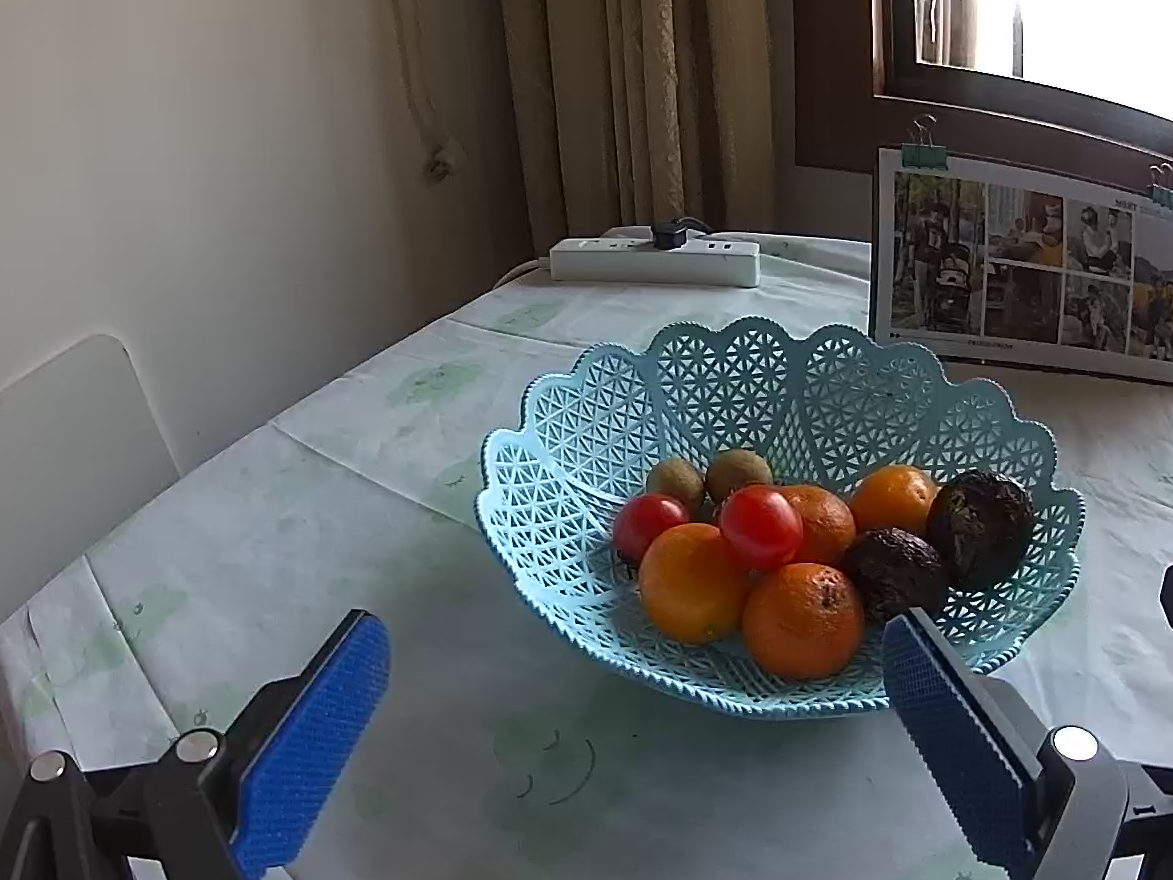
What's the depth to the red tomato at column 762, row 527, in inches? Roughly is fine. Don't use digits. seven inches
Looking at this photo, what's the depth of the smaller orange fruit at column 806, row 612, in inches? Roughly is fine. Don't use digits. seven inches
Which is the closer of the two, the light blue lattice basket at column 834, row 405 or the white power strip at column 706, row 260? the light blue lattice basket
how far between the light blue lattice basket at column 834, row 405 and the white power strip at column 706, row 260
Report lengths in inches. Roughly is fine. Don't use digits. ten inches
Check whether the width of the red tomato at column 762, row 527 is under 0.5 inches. no
